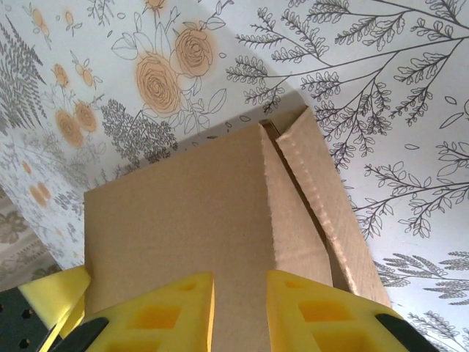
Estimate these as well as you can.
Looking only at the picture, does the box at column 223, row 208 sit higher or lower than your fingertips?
higher
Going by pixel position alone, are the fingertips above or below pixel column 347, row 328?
above
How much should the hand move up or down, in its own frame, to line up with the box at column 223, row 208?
0.4 centimeters up
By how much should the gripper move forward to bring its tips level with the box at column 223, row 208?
approx. 4.1 centimeters
